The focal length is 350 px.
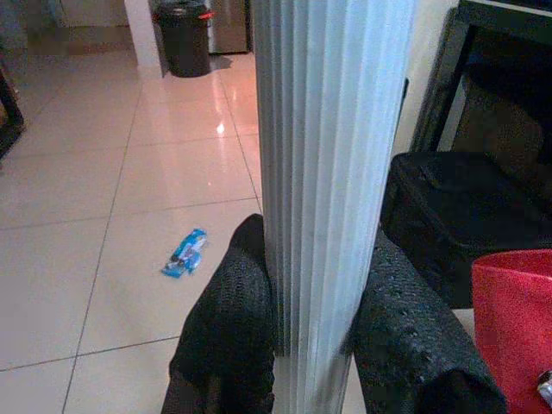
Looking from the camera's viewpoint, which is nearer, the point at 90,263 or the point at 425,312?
the point at 425,312

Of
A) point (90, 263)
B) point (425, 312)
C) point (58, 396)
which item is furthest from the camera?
point (90, 263)

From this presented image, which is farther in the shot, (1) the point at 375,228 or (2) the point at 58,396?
(2) the point at 58,396

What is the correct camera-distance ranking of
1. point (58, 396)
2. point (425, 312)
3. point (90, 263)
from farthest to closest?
point (90, 263), point (58, 396), point (425, 312)

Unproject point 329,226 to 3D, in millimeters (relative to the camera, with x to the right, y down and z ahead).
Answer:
(9, 3, 60)

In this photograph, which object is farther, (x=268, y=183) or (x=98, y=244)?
(x=98, y=244)

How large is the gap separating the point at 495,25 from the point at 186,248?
1059 millimetres

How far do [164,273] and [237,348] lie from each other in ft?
3.374

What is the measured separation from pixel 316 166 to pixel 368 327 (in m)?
0.035

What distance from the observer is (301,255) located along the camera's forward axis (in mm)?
64

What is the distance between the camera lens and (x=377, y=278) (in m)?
0.071

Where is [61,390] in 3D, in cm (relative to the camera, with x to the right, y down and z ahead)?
(-49.1, 40.8, 78.6)

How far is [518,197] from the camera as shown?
3.099 feet

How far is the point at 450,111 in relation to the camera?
4.159 ft

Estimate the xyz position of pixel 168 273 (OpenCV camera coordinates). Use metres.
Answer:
(-0.324, 0.190, 1.024)

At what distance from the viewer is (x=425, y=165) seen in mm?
1075

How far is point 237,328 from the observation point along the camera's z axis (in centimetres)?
6.6

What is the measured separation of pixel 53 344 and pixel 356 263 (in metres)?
1.038

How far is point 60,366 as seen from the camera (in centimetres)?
82.5

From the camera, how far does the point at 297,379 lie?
82 mm

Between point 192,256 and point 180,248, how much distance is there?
4.6 centimetres

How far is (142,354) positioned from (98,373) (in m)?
0.101

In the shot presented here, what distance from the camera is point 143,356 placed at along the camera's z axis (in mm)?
842
